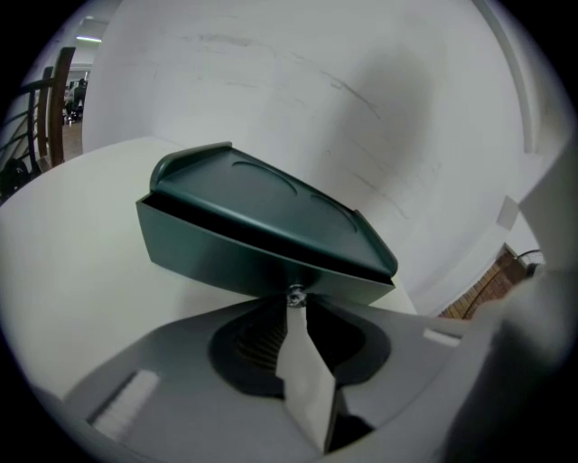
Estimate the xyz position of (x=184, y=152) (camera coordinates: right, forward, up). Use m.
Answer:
(-0.076, 0.076, 0.057)

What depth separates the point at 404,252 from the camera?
480 mm

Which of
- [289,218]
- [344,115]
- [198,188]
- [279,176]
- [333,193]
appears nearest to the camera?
[198,188]

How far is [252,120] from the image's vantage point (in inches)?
9.50

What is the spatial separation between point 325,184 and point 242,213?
283 millimetres

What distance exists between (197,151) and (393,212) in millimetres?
494

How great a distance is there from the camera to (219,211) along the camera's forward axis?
89 millimetres

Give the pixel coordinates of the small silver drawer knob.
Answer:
(295, 294)

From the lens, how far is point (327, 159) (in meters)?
0.29

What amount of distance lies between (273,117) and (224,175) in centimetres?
22.8

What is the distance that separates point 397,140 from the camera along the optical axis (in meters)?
0.25

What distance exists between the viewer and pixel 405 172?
11.62 inches

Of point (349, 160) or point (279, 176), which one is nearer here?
point (279, 176)

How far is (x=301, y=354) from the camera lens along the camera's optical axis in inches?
4.50

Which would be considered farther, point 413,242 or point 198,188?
point 413,242

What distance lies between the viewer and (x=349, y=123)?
24.1cm

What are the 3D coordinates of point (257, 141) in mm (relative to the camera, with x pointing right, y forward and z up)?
(-72, 268, 199)

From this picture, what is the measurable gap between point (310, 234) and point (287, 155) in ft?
0.81
